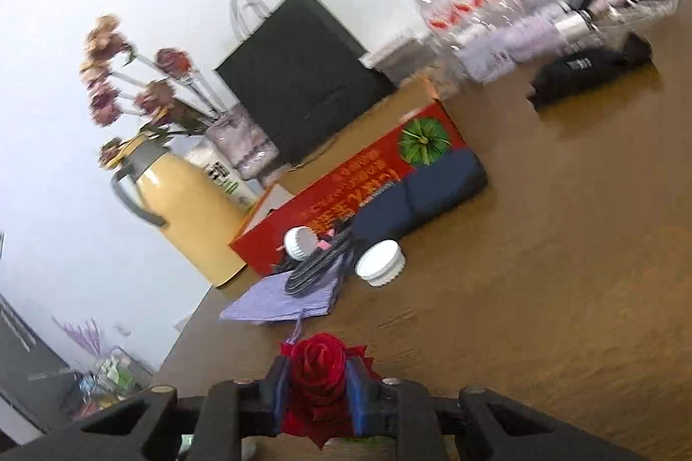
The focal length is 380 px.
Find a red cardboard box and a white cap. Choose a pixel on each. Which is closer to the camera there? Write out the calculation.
Red cardboard box: pixel (403, 133), depth ≈ 36.5 cm
White cap: pixel (381, 264), depth ≈ 29.4 cm
Depths: 29.4 < 36.5
Answer: white cap
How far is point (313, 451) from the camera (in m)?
0.214
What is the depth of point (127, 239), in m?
1.201
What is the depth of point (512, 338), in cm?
17.4
